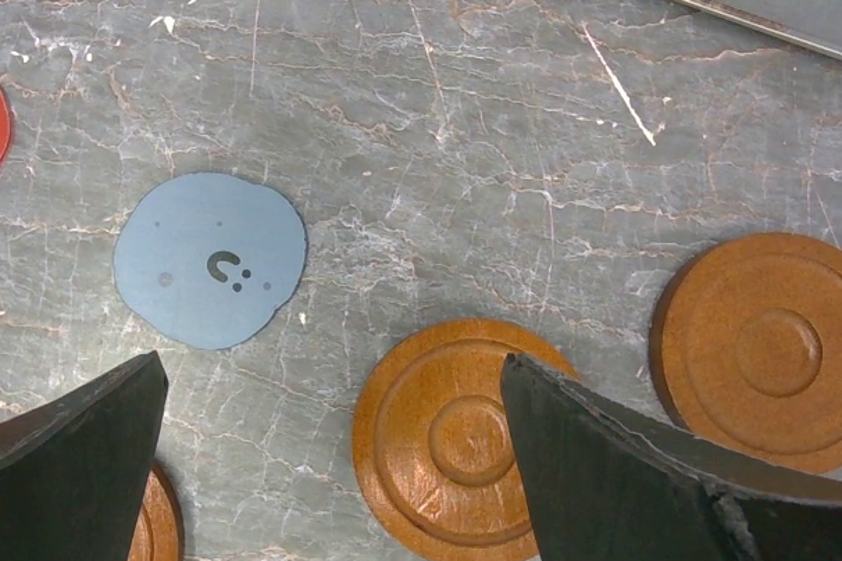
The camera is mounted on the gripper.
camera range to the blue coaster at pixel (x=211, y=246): 281 mm.
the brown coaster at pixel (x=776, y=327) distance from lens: 270 mm.
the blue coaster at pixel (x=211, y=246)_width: 83 mm.
